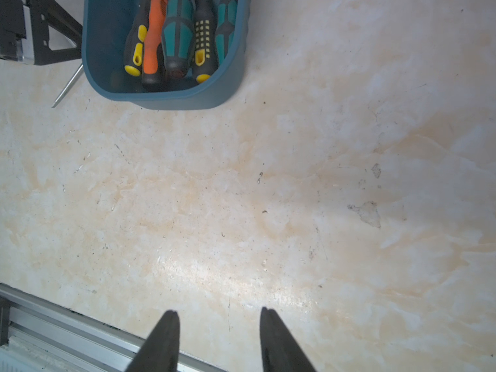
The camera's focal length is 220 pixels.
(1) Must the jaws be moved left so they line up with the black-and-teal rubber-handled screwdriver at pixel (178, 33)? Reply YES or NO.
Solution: YES
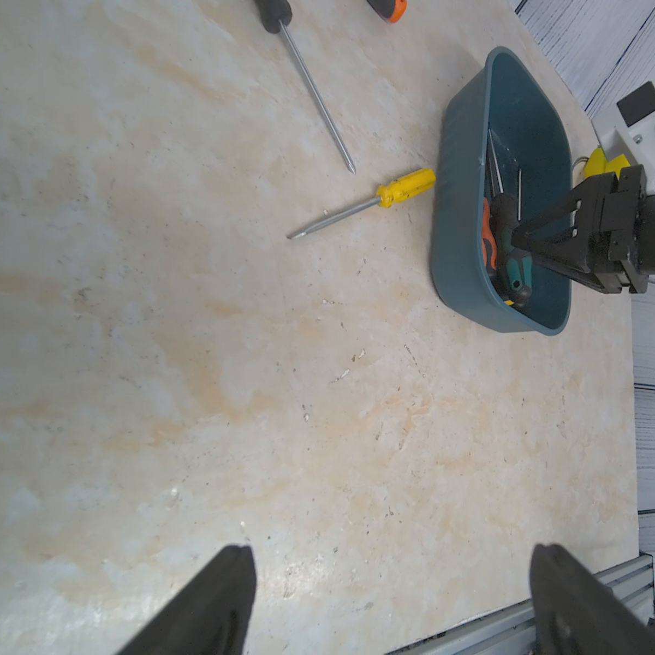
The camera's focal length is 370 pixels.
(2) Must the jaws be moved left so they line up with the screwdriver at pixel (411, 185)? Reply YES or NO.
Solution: NO
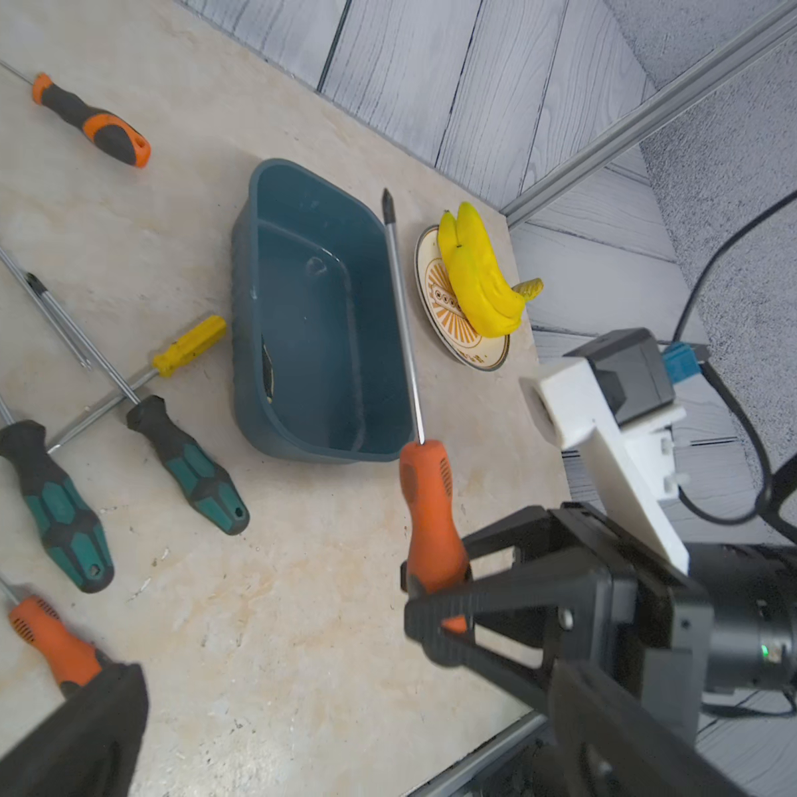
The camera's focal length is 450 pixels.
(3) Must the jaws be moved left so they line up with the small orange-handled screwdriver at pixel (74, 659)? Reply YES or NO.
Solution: YES
